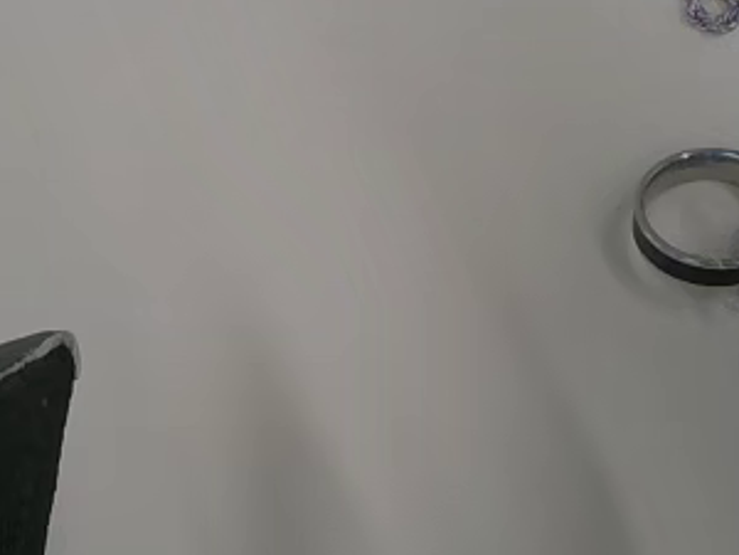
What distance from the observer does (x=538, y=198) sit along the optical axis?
5.82 inches

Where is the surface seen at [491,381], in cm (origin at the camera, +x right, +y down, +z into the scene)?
(1.7, 1.5, 14.0)

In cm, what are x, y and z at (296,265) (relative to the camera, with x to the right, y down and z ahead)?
(-1.1, -0.2, 15.1)

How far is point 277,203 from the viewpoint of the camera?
6.13 inches

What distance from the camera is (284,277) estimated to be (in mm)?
151

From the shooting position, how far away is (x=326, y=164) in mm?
157

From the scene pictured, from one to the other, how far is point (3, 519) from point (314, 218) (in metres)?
0.085

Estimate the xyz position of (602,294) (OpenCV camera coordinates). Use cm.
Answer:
(3.3, 0.2, 14.1)

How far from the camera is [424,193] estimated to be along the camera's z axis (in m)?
0.152

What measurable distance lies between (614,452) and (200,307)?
0.065 meters

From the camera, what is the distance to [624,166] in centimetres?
14.7

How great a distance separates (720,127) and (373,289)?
0.057 m

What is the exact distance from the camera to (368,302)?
0.483ft

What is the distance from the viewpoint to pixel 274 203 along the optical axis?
15.6cm

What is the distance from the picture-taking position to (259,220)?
0.509 feet

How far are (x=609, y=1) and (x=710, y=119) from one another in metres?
0.026
